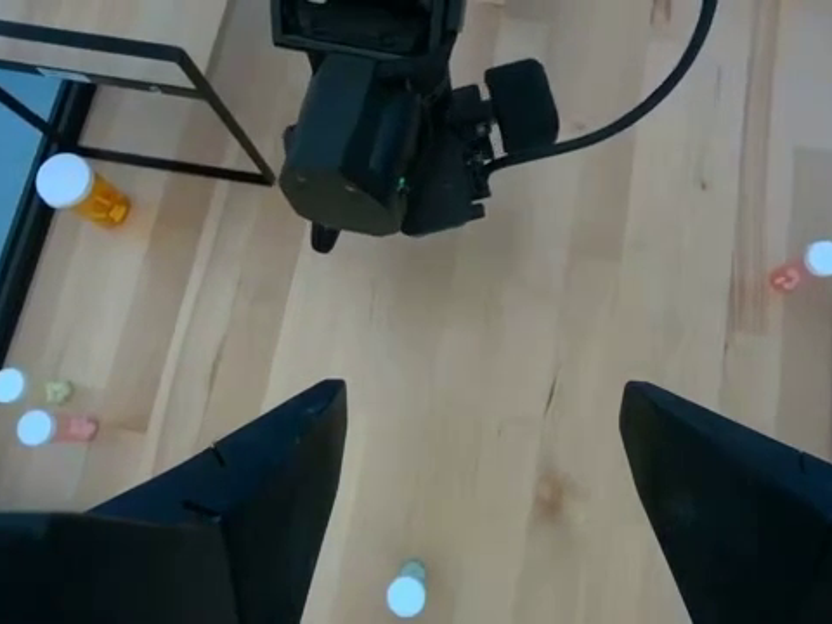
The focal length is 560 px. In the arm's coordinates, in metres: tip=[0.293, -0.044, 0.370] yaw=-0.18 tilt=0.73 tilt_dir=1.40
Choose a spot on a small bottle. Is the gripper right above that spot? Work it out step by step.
Small bottle: at (408, 591)
Going straight down, the gripper lands at: (445, 512)
Offset right in the picture ≈ -0.027 m
Offset up in the picture ≈ -0.055 m
Picture right, in the arm's axes = (cos(yaw), sin(yaw)) = (cos(-0.18), sin(-0.18)) = (0.984, -0.179)
Picture up, in the arm's axes = (-sin(yaw), cos(yaw)) = (0.179, 0.984)
Move = offset right × picture right + offset up × picture up = -0.027 × (0.984, -0.179) + (-0.055) × (0.179, 0.984) = (-0.036, -0.049) m
Goal = tip + move = (0.293, -0.044) + (-0.036, -0.049) = (0.257, -0.093) m
Distance to move = √((-0.036)² + (-0.049)²) = 0.061 m
Lined up (within 0.02 m)? 0.061 ≥ 0.02, so no
